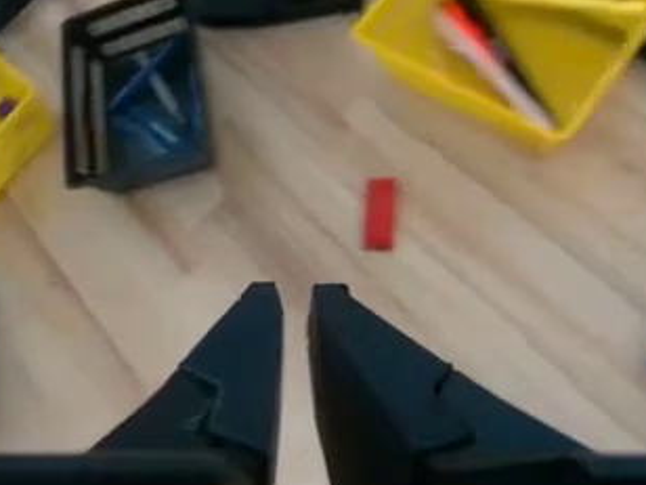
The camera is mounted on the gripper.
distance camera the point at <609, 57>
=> 45.7cm.
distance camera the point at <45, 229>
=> 52.7cm.
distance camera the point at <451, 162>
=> 46.9cm.
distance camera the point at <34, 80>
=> 58.1cm.
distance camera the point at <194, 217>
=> 49.9cm.
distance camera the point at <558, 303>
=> 42.6cm.
